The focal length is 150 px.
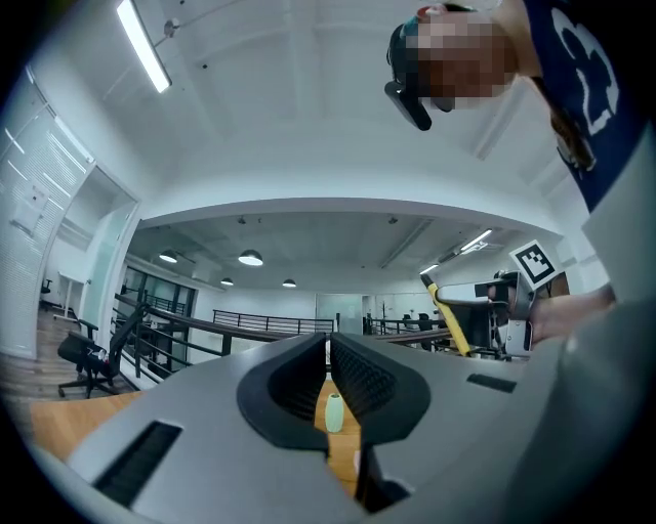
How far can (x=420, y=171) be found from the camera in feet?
5.215

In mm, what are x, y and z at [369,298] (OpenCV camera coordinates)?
(2189, 1965, 7991)

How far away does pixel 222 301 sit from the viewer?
798.1 centimetres

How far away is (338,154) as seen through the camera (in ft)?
5.599

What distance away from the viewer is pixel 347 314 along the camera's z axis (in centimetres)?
777.6

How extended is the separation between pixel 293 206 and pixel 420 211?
134.7cm

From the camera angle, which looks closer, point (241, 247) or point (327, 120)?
point (327, 120)

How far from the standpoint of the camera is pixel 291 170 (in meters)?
1.604

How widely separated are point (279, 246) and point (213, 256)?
3.429 metres

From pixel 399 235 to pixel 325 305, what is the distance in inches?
196.46

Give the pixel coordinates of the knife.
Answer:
[447, 316]

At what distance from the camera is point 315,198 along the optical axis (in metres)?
1.416

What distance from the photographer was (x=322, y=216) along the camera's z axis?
14.344 feet

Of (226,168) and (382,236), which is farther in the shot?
(382,236)

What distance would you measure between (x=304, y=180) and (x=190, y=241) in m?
6.136

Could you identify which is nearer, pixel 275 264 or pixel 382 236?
pixel 382 236

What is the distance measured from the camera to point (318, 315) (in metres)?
7.757

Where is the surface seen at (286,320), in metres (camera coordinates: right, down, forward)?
(-2.219, 3.138, 7.728)
